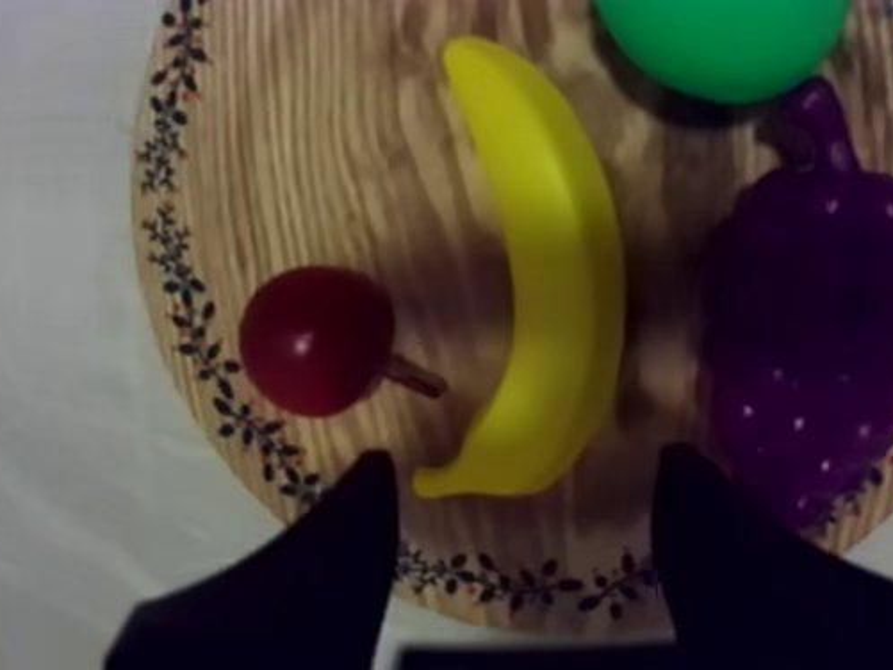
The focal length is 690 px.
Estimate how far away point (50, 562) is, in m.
0.344
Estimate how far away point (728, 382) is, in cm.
18.9
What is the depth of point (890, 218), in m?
0.157
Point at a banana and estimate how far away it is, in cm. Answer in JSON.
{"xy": [546, 412], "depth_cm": 20.9}
